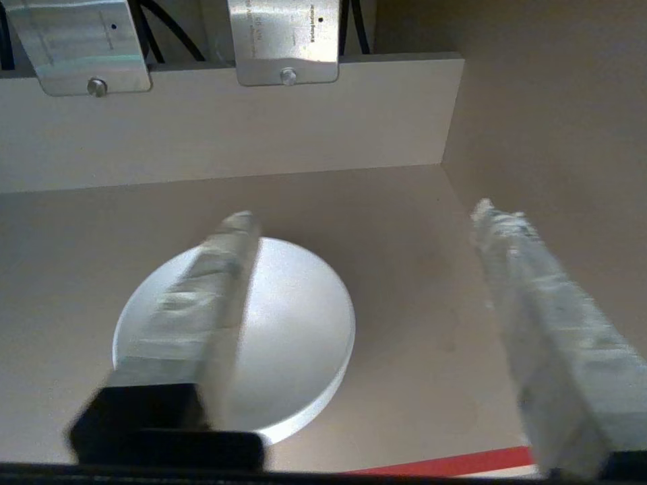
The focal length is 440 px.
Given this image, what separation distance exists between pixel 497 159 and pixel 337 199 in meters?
0.134

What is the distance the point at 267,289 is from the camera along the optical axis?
0.275 m

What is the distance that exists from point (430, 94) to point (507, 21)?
93 mm

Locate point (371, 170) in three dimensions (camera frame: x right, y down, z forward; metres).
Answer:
(0.045, -0.067, 0.407)

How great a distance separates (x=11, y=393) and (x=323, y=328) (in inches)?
7.39

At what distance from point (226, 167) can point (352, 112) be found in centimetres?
12.2

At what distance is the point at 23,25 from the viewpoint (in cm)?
30.2

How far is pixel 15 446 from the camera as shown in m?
0.236

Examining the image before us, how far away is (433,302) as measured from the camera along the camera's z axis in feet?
0.970

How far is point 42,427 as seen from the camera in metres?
0.243

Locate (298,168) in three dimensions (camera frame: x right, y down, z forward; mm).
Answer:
(-23, -68, 404)

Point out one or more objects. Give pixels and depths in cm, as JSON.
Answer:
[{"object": "dish", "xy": [300, 324], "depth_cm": 26.0}]

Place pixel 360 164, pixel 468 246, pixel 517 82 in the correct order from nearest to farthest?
pixel 517 82 → pixel 468 246 → pixel 360 164

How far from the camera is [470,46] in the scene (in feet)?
1.093

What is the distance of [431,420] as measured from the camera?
0.237 metres

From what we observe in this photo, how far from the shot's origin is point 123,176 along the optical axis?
1.276 ft

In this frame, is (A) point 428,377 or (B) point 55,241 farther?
(B) point 55,241

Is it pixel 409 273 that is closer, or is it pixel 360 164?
pixel 409 273
